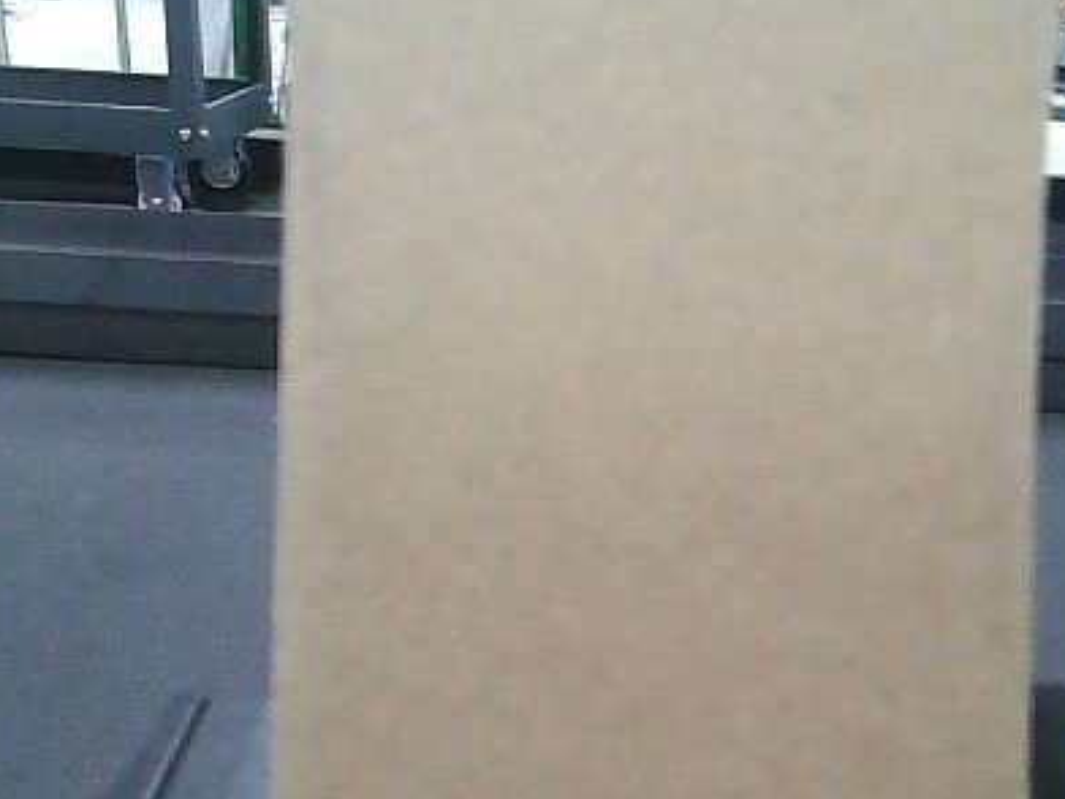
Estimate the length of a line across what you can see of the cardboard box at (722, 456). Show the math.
True size ~ 5.0 cm
Endpoints: (280, 451), (1033, 461)
Size in the image = sqrt((1033 - 280)**2 + (461 - 451)**2) = 753 px
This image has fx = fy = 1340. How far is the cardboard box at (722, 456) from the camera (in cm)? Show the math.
Distance from the camera = focal length * true size / size in the image = 1340 * 5.0 / 753 = 8.9 cm
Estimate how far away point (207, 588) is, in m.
0.663
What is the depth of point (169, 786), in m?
0.093
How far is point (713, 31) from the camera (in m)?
0.086
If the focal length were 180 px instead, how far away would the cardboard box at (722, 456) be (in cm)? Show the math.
Distance from the camera = focal length * true size / size in the image = 180 * 5.0 / 753 = 1.2 cm
